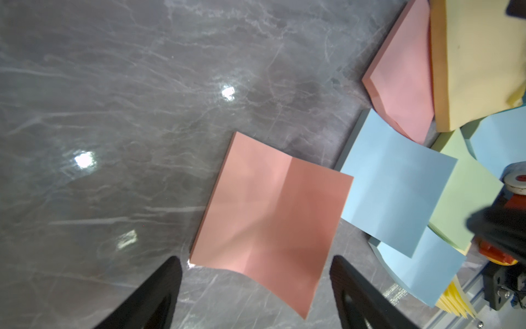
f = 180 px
Q1. Making a two-panel strip of the curled pink page at column 269, row 224 and the curled top page at column 400, row 173 arranged as they are in the photo, which panel goes on the left, the curled top page at column 400, row 173 or the curled pink page at column 269, row 224?
A1. the curled pink page

Q2. If the column index for the curled pink page at column 269, row 224 were accidentally copied from the thin green page at column 472, row 189, would it be too small or too large, with columns numbered left to right?
A2. too large

Q3. Sweeping your gaze up the frame from its lower edge, which would you notice first, the curled top page at column 400, row 173 or the curled pink page at column 269, row 224?
A3. the curled pink page

Q4. If you stood where the camera is, facing the same way, which way, left or right, would you turn your head to look straight at the thin green page at column 472, row 189?
A4. right

Q5. Seen from the wrist camera, if a straight sideways move brings the gripper against the loose-looking blue page at column 424, row 273, which side of the loose-looking blue page at column 424, row 273, right or left, gets touched?
A5. left

